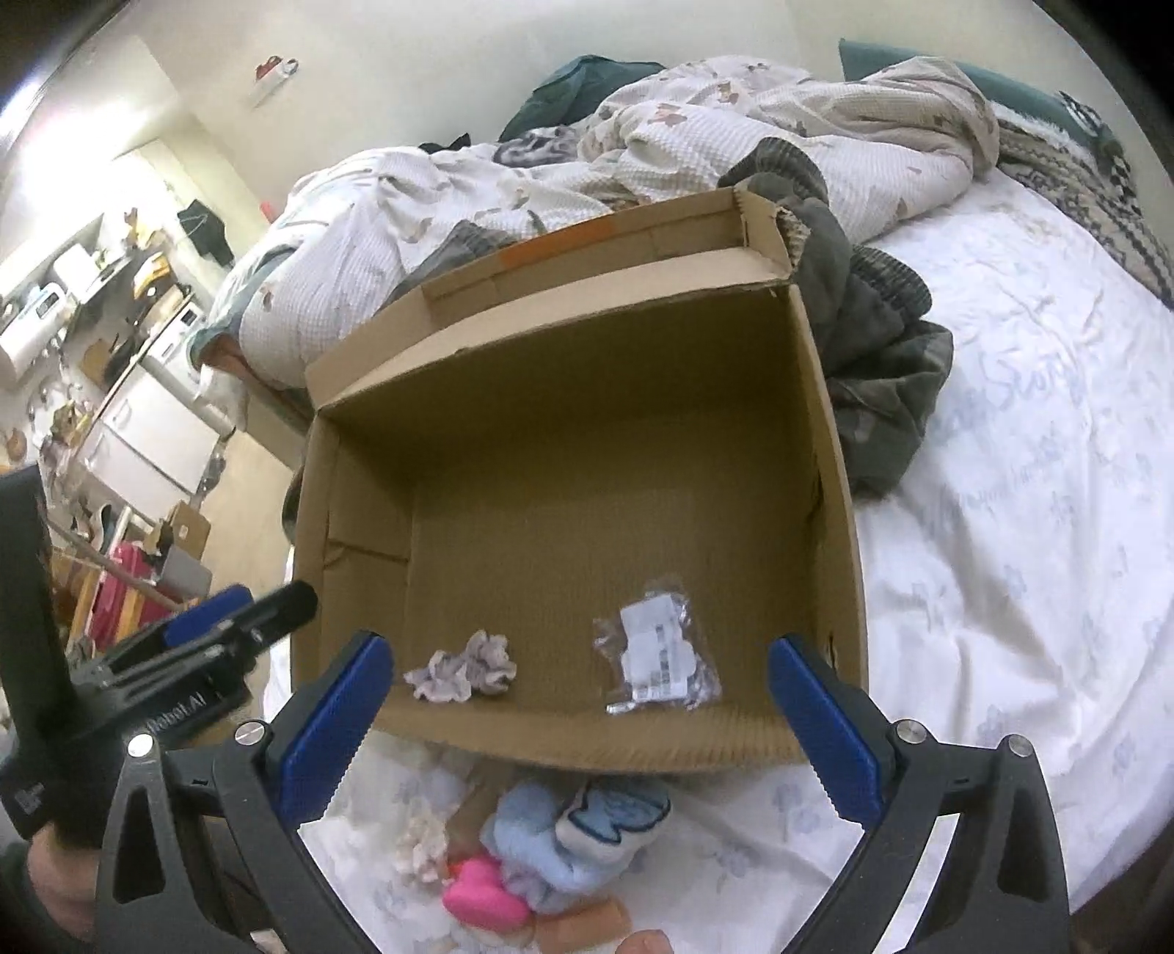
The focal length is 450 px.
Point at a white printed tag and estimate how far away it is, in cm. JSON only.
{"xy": [658, 664], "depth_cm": 22.6}
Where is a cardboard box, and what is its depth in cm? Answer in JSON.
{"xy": [629, 419], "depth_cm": 28.1}
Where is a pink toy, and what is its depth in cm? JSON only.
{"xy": [483, 872], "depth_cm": 18.1}
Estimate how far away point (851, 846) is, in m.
0.147
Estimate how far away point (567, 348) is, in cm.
20.7
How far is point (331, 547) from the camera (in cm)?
25.3
